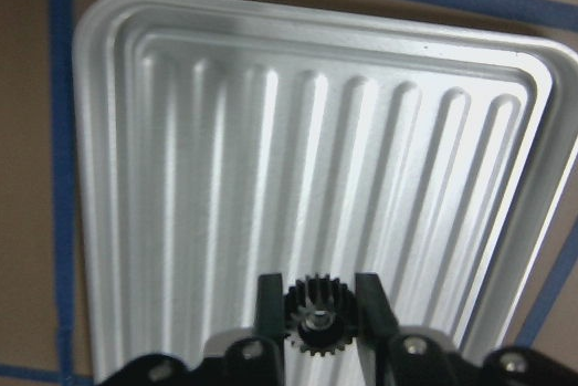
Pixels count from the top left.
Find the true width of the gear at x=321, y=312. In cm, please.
1.8 cm.

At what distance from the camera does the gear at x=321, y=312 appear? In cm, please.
13.8 cm.

